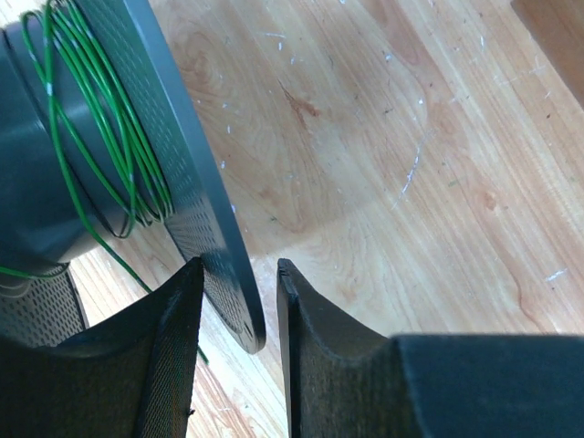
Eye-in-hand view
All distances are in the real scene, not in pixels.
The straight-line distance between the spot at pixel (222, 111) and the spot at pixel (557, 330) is 21.9cm.
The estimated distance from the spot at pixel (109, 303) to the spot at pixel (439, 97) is 23.9cm.
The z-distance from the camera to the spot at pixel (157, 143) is 10.3cm.
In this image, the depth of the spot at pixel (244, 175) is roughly 23.2cm.
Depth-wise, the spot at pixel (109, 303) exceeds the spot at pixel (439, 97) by 4.2cm.
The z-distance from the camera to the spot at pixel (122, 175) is 11.6cm.
